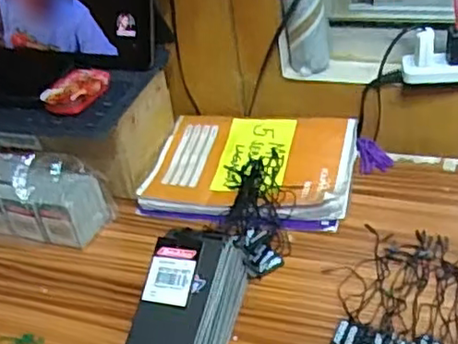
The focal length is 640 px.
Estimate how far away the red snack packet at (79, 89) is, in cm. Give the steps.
Edges: (49, 112), (104, 70)
Real span ≈ 6.6 cm
Span in pixels = √((104 - 49)² + (112 - 70)²) = 69 px
Distance = focal length × real span / span in pixels = 640 × 6.6 / 69 = 61.2 cm
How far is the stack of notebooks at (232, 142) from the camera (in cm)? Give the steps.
Edges: (141, 183), (351, 187)
Real span ≈ 21.5 cm
Span in pixels = √((351 - 141)² + (187 - 183)²) = 210 px
Distance = focal length × real span / span in pixels = 640 × 21.5 / 210 = 65.5 cm
